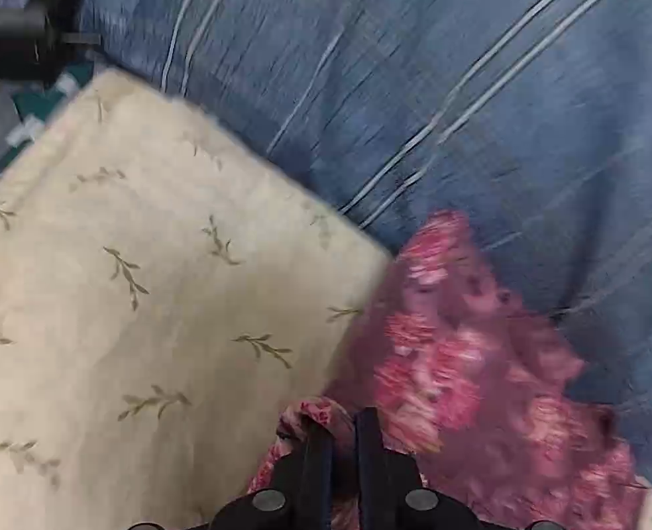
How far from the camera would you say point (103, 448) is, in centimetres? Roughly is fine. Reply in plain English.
From where the picture was taken, point (103, 448) is about 13 cm away.
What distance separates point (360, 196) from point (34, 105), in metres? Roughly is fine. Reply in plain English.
Point (360, 196) and point (34, 105) sit about 0.19 m from each other.
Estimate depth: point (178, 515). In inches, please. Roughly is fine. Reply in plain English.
Point (178, 515) has a depth from the camera of 5 in.
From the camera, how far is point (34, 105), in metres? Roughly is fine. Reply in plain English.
Point (34, 105) appears at a camera distance of 0.17 m.
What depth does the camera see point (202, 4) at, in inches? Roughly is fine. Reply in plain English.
Measured from the camera, point (202, 4) is 7 in away.
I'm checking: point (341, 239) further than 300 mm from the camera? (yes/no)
no
